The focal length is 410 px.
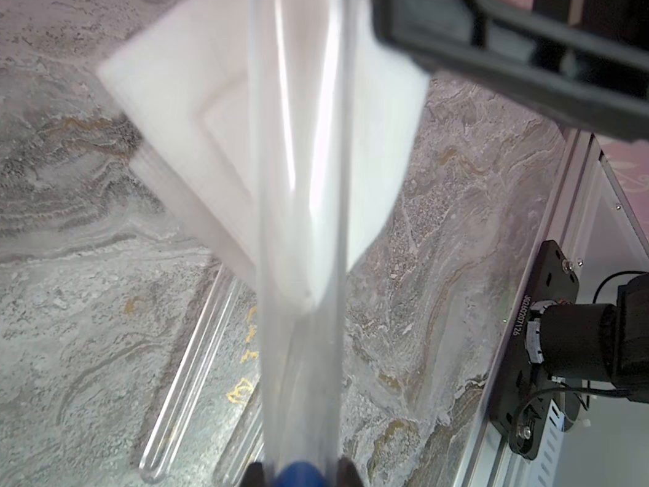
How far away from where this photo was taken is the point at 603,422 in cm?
48.5

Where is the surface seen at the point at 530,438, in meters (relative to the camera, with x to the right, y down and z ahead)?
(0.177, 0.158, 0.368)

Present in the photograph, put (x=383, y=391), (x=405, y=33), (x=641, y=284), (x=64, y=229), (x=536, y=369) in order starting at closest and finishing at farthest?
(x=405, y=33), (x=64, y=229), (x=383, y=391), (x=641, y=284), (x=536, y=369)

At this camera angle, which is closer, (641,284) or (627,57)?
(627,57)

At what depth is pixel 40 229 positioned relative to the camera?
0.18m

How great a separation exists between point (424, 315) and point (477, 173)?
148 mm

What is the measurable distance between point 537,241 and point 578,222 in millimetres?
102

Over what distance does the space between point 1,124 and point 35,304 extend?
0.248ft

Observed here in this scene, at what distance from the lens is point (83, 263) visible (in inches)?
7.37

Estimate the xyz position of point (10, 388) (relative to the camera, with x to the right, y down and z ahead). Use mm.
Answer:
(-131, 56, 165)

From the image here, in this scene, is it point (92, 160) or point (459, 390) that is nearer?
point (92, 160)

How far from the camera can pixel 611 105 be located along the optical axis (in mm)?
70

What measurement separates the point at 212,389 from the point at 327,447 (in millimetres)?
153

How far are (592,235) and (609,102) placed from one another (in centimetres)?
54.3

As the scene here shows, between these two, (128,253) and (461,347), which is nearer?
(128,253)

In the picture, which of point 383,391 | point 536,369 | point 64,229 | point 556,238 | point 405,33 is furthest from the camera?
point 556,238

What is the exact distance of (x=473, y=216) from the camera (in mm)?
384

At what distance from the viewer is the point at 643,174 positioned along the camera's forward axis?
0.59m

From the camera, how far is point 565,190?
504 mm

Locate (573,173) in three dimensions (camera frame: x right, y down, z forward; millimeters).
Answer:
(303, -81, 525)

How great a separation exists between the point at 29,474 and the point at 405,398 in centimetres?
22.7

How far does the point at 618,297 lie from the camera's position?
1.160 ft

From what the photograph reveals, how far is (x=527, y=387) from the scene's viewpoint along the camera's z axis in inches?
15.03
